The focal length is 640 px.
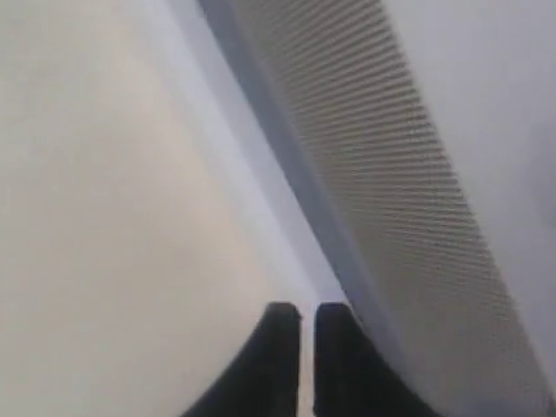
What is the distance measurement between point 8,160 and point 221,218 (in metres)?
0.096

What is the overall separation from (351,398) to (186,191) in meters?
0.233

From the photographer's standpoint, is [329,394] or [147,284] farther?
[147,284]

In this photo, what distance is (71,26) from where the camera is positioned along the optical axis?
294 mm

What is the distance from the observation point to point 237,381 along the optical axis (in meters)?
0.092

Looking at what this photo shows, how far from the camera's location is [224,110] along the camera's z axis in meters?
0.309

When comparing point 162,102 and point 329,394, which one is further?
point 162,102

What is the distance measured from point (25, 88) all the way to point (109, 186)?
0.176 feet

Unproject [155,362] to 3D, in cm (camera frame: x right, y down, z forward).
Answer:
(-5.7, 7.2, 30.3)

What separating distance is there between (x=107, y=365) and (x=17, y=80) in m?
0.131

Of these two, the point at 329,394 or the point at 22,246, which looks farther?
the point at 22,246

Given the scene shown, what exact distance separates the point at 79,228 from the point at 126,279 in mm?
31

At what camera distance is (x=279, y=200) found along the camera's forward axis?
1.054 ft

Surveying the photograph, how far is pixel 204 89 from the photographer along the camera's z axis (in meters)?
0.307

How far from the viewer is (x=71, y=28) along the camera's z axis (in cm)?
29.4

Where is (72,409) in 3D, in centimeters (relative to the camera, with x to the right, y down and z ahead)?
(-9.1, 8.9, 29.2)

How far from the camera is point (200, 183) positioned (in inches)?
12.22

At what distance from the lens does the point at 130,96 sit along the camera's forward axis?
0.986ft

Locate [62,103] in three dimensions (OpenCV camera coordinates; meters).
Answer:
(-0.094, -0.046, 0.292)

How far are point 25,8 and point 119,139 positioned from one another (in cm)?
6.7

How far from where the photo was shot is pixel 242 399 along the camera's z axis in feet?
0.279
